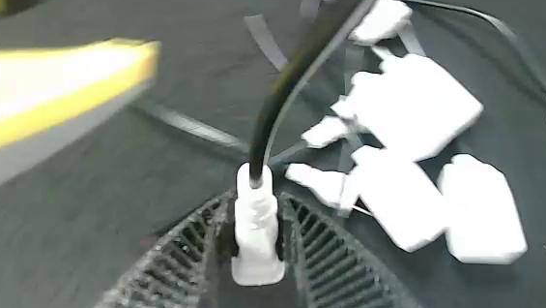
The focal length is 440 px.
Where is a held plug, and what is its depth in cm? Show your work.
Position in the image: (256, 238)
Endpoints: (234, 225), (277, 225)
Size in the image = 277 - 234 = 43 px
True size ≈ 1.2 cm
Depth = focal length × true size / size in the image = 440 × 1.2 / 43 = 12.3 cm
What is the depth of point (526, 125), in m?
0.26
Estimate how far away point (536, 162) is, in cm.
25.4
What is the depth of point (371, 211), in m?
0.25
